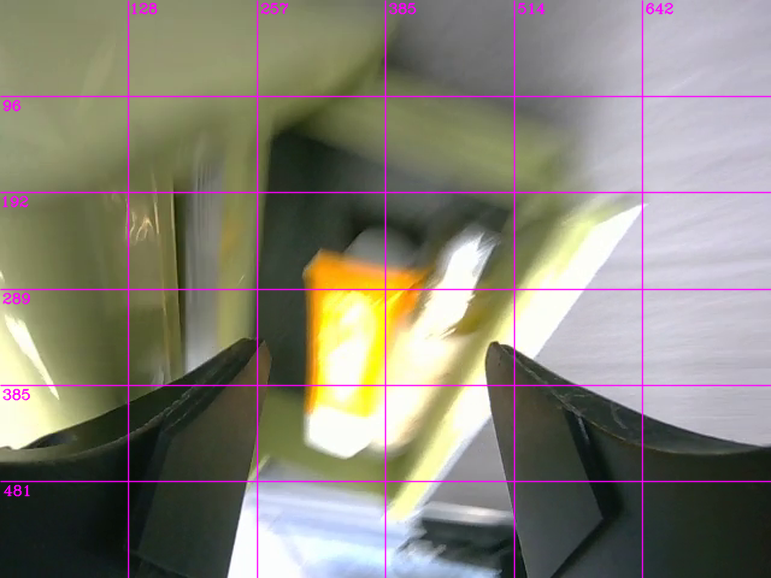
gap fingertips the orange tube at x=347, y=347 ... 88 millimetres
